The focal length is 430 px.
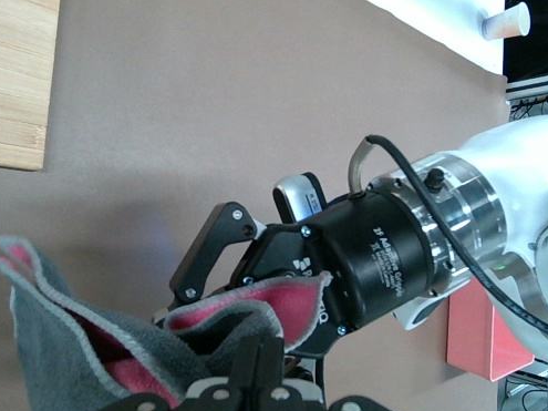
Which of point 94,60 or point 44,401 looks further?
point 94,60

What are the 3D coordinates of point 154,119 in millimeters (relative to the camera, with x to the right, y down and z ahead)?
(-136, -98, 496)

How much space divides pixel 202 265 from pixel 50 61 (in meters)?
0.303

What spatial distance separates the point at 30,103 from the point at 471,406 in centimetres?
108.6

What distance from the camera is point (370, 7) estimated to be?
75.6 centimetres

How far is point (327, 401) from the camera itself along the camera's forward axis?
0.675 metres

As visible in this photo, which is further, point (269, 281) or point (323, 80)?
point (323, 80)

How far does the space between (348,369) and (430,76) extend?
602 millimetres

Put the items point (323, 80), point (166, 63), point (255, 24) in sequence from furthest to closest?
point (323, 80) → point (255, 24) → point (166, 63)

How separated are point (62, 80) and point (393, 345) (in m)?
0.686

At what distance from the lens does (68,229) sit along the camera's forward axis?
0.436 meters

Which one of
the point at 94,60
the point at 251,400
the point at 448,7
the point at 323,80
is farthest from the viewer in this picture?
the point at 448,7

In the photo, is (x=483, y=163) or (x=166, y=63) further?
(x=166, y=63)

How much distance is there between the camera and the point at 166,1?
509 mm

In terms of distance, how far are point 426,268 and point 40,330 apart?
0.670ft

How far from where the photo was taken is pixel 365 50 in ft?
2.447

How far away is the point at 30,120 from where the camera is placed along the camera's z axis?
16.10 inches

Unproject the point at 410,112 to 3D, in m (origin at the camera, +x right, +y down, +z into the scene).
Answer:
(0.267, -0.182, 0.835)

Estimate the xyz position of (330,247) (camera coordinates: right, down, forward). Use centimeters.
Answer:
(3.2, 2.4, 23.8)

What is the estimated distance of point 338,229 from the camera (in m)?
0.243

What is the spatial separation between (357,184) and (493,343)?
729 millimetres

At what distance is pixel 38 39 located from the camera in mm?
413

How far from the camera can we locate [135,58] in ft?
1.585
